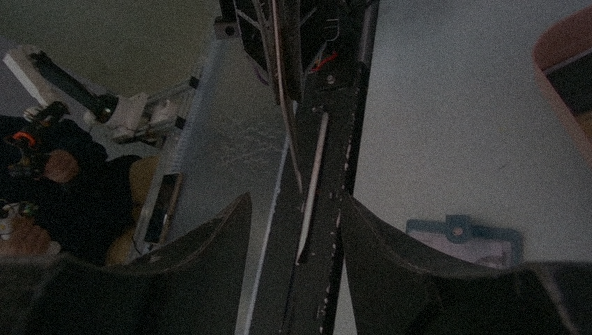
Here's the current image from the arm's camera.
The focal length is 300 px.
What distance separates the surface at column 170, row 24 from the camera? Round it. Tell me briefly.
Roughly 1.49m from the viewpoint.
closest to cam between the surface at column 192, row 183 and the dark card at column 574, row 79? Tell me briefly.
That would be the dark card at column 574, row 79.
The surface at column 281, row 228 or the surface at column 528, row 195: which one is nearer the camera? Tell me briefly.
Should be the surface at column 528, row 195.
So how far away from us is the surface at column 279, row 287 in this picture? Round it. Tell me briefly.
Approximately 0.42m.
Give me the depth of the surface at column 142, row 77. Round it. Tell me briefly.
1.77m.
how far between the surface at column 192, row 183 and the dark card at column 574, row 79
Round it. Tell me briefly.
Best guess: 0.63m.
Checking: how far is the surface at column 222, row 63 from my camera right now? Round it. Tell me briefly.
0.78m, roughly.
